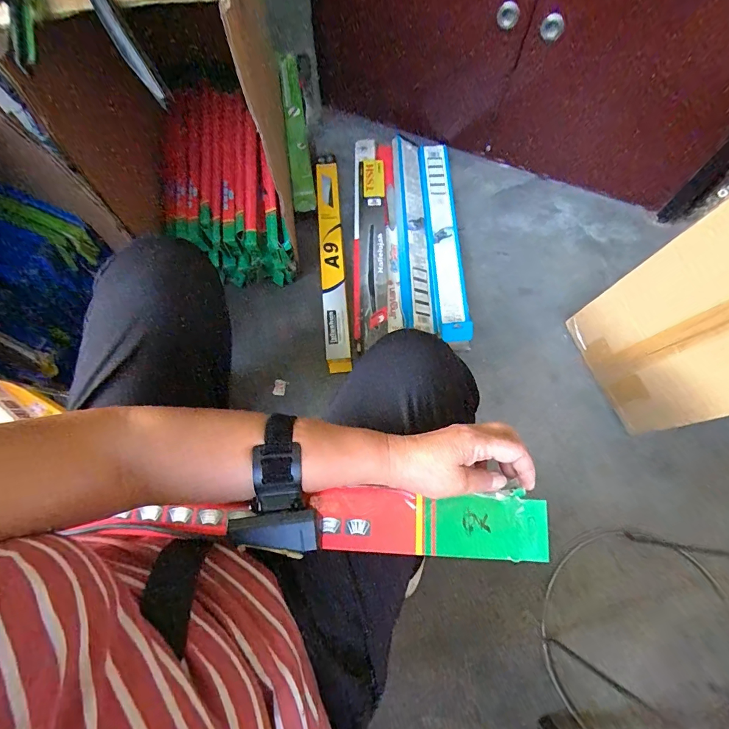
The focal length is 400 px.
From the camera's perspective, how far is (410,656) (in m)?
0.684

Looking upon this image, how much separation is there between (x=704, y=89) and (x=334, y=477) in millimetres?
1141

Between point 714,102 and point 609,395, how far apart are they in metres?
0.698

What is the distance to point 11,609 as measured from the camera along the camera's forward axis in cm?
18.6

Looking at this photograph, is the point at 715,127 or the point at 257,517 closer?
the point at 257,517

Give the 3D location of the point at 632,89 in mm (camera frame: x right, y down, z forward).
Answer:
(592, -606, 881)

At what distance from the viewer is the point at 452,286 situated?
880mm

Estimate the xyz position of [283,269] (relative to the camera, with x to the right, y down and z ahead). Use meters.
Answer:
(-0.179, -0.210, 0.887)

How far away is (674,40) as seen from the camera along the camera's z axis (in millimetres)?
796

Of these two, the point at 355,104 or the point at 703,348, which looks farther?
the point at 355,104

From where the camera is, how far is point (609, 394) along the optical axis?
2.515ft

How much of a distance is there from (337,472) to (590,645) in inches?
25.34

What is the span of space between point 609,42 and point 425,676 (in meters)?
1.250

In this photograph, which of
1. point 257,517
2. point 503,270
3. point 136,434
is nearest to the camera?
point 136,434

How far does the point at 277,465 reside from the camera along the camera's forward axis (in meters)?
0.297

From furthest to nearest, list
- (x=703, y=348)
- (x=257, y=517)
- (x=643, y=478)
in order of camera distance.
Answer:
(x=643, y=478), (x=703, y=348), (x=257, y=517)

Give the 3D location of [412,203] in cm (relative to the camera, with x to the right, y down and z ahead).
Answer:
(10.9, -36.6, 91.2)

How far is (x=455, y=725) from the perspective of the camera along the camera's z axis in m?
0.638

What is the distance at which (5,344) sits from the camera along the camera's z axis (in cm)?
65.4

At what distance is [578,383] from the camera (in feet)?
2.643

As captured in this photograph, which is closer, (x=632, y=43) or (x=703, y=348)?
(x=703, y=348)

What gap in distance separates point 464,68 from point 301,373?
76.8 cm

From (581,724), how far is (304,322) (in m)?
0.909
